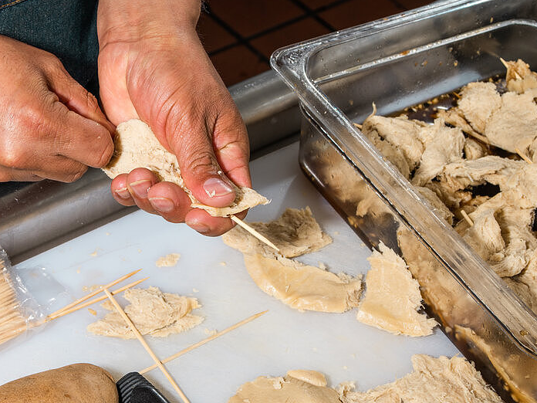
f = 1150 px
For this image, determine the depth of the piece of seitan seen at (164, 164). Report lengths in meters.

Approximately 0.769 m.

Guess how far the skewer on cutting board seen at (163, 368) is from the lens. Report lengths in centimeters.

76.2 cm.

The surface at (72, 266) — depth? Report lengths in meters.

Looks like 0.831 m.

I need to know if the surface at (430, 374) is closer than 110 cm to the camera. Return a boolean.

True

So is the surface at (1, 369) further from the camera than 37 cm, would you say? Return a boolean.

True

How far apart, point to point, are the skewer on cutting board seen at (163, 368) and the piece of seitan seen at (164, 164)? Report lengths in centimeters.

I'd say 13.6 cm.

